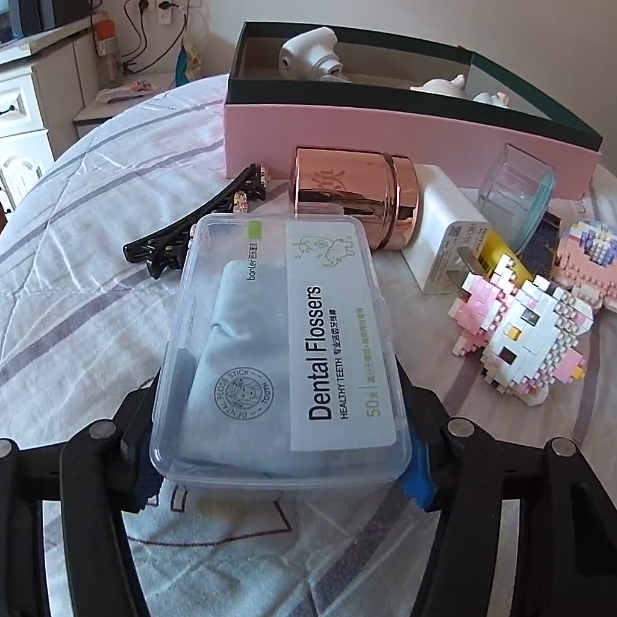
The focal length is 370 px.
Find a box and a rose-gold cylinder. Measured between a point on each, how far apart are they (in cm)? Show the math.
Box: pixel (280, 395), depth ≈ 7.9 cm
Rose-gold cylinder: pixel (374, 188), depth ≈ 14.5 cm
Gap across the image ≈ 7.0 cm
Depth gap = 14.5 - 7.9 = 6.6 cm
Straight-line distance = √(gap across the image² + depth gap²) = √(7.0² + 6.6²) = 9.6 cm
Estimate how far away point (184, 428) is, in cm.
7.4
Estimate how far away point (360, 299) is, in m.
0.101
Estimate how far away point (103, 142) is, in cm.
23.8
